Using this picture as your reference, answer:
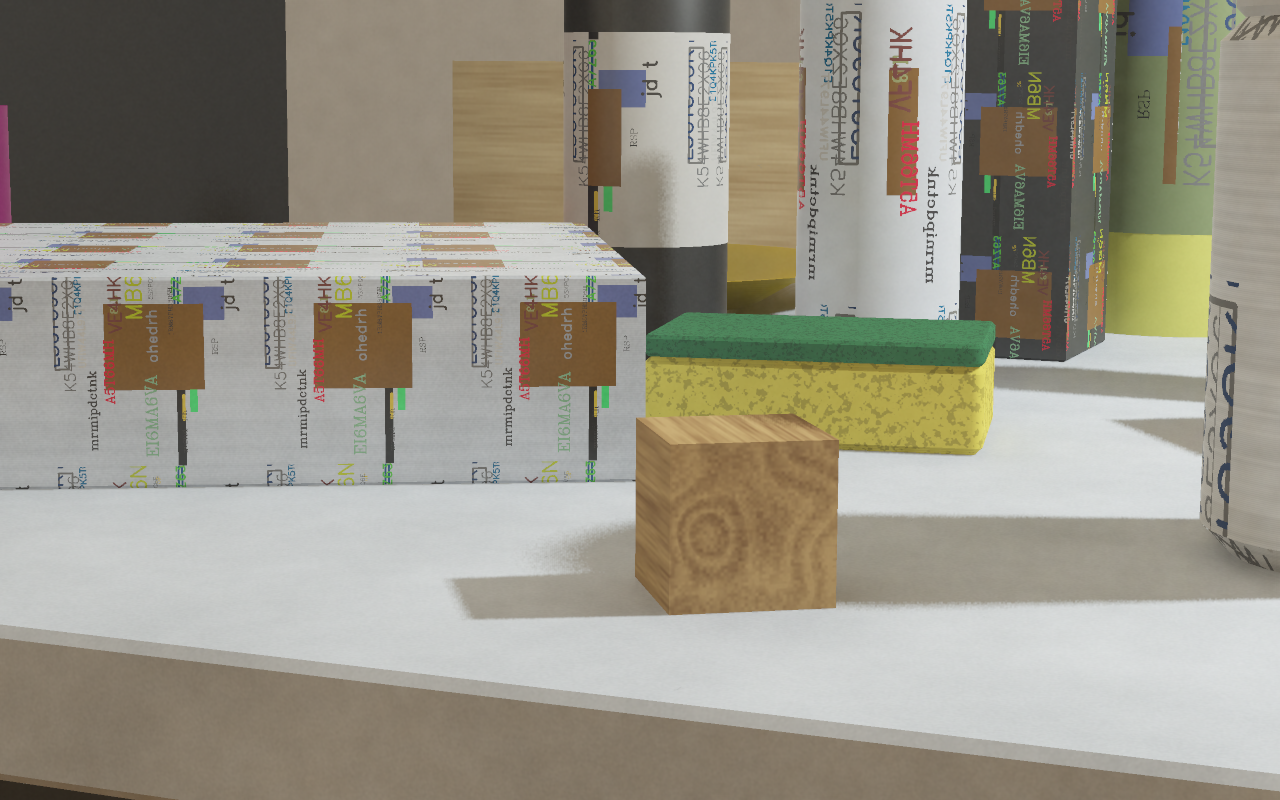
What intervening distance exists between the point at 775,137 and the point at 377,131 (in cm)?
295.0

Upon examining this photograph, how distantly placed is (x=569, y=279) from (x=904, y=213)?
0.18 meters

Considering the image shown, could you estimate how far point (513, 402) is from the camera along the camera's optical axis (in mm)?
550

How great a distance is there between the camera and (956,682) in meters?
0.38

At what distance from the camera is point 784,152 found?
1.28m

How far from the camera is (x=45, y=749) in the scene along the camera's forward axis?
40.9cm

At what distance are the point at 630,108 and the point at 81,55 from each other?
1.757 ft

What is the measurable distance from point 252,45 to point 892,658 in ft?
3.46

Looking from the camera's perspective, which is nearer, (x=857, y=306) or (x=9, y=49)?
(x=857, y=306)

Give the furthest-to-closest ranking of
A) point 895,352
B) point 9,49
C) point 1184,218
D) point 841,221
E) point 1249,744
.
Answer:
point 9,49 → point 1184,218 → point 841,221 → point 895,352 → point 1249,744

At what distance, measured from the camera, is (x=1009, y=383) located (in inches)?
29.00

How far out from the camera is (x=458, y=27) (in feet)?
13.38

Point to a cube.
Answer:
(736, 513)

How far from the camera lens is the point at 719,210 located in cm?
79.8

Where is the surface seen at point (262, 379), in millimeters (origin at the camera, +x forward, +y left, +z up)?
(543, 92, 5)

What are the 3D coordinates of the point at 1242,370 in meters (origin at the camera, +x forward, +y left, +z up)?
(0.458, -0.124, 0.006)

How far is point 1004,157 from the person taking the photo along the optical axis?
0.79 m

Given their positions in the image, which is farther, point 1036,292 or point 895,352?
point 1036,292
